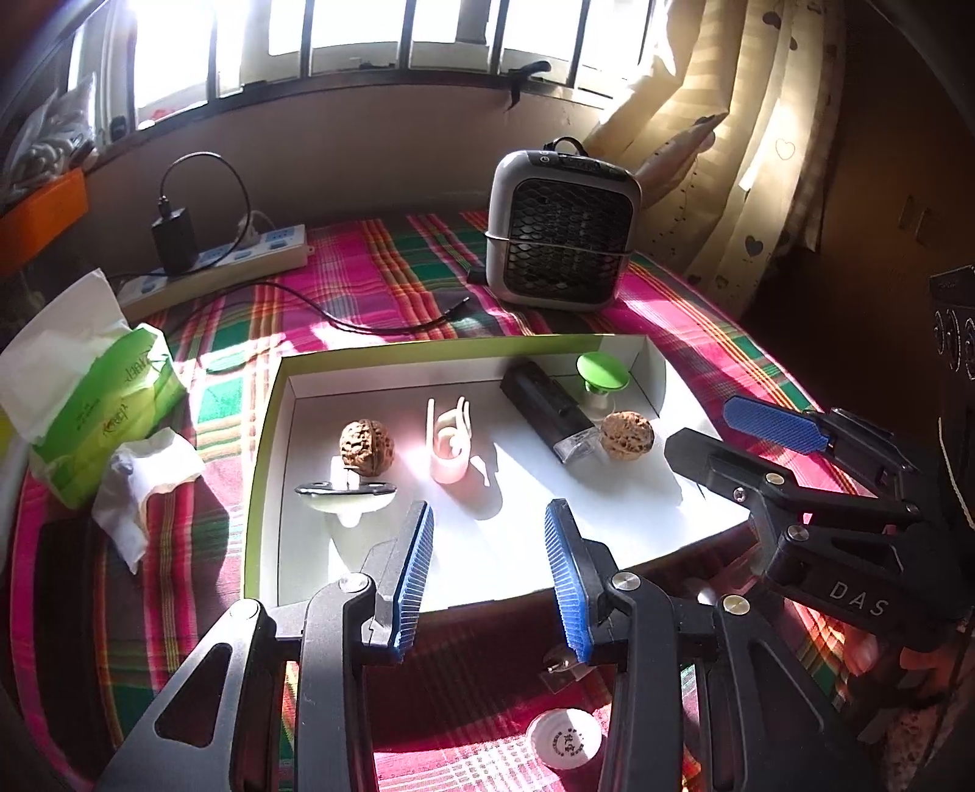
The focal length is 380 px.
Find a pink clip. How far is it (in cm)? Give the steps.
Location: (448, 435)
Opposite edges: (447, 411), (451, 483)
Apparent span = √((451 − 447)² + (483 − 411)²) = 72 px
Actual span ≈ 3.8 cm
Depth = focal length × actual span ÷ apparent span = 380 × 3.8 ÷ 72 = 20.1 cm
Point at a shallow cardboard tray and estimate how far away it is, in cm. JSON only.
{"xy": [648, 512], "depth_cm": 18.9}
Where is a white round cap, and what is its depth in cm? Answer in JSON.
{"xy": [553, 727], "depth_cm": 10.3}
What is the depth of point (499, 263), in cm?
27.8
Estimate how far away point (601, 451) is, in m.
0.213
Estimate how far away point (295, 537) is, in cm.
15.6
